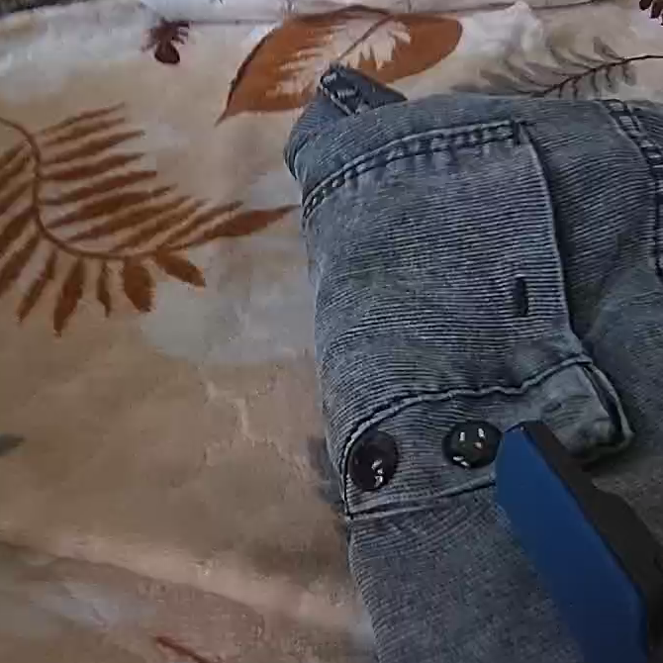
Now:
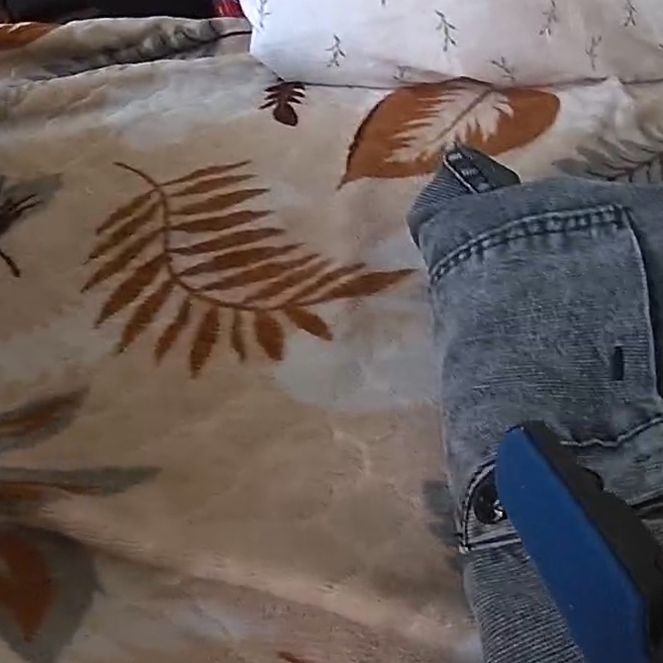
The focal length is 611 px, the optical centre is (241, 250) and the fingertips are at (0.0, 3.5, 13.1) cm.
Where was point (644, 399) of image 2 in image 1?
[555, 337]
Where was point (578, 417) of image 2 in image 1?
[475, 361]
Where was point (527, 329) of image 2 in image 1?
[410, 260]
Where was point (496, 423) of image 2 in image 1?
[374, 371]
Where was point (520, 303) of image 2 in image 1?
[401, 231]
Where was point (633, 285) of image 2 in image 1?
[535, 207]
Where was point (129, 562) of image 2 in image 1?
out of view
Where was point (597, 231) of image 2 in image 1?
[489, 147]
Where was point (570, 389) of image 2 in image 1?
[464, 328]
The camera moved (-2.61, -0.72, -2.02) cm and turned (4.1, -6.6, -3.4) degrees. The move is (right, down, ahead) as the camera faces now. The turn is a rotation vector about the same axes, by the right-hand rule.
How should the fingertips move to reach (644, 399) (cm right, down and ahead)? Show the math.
Match in image 1: (555, 337)
Lens distortion: too large to triangulate
Estimated depth ≈ 15.4 cm
Right of the camera ≈ 12.4 cm
Down from the camera ≈ 4.6 cm
Offset = (right, down, depth) - fingertips = (12.4, 4.6, 15.4) - (0.0, 3.5, 13.1) = (12.4, 1.1, 2.3) cm
Would closing now pinch that exact spot? no
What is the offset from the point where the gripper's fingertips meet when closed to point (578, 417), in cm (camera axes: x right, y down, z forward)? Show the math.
Match in image 1: (475, 361)
Lens distortion: too large to triangulate
Estimated depth ≈ 15.7 cm
Right of the camera ≈ 10.1 cm
Down from the camera ≈ 5.0 cm
Offset = (right, down, depth) - fingertips = (10.1, 5.0, 15.7) - (0.0, 3.5, 13.1) = (10.1, 1.5, 2.6) cm
Would closing now pinch that exact spot? no
